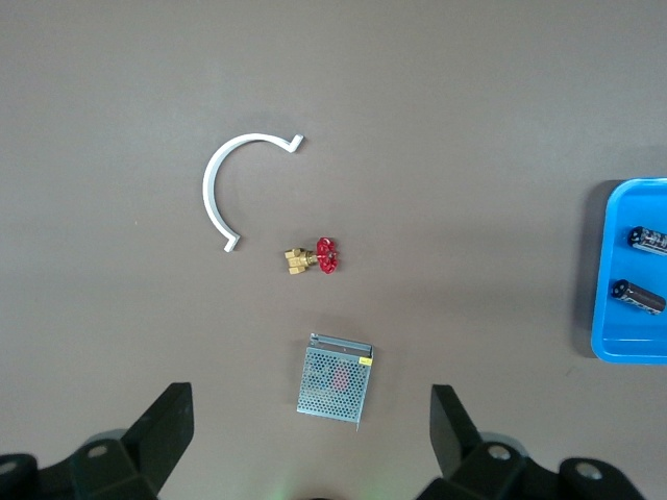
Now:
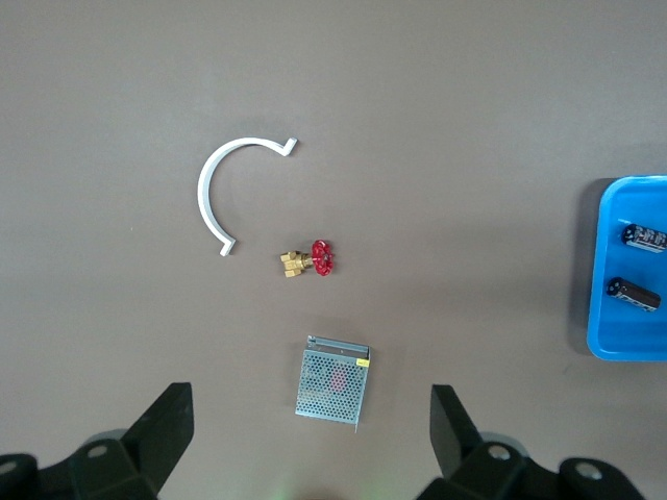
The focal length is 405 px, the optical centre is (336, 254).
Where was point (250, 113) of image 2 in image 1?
[257, 108]
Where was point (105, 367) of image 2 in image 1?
[107, 361]
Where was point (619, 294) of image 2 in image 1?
[624, 296]
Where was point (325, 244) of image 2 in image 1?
[330, 241]
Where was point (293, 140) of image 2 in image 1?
[299, 136]
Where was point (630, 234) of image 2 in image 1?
[636, 237]
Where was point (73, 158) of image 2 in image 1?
[78, 152]
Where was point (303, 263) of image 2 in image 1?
[308, 260]
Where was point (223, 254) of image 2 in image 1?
[227, 250]
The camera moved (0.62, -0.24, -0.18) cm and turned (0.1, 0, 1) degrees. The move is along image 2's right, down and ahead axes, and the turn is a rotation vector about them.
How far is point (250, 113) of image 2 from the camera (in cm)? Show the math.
Match in image 1: (257, 108)
Lens distortion: small
Corrected for the turn = (257, 108) rotated by (-0.1, 0, -1) degrees = (255, 110)
Shift in x = 255 − 250 = 5 px, too small to triangulate
Estimated depth ≈ 57.8 cm
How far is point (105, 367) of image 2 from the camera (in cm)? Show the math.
Match in image 1: (107, 361)
Lens distortion: small
Corrected for the turn = (107, 361) rotated by (-0.1, 0, -1) degrees = (109, 366)
Shift in x = 109 − 105 = 4 px, too small to triangulate
Estimated depth ≈ 67.0 cm
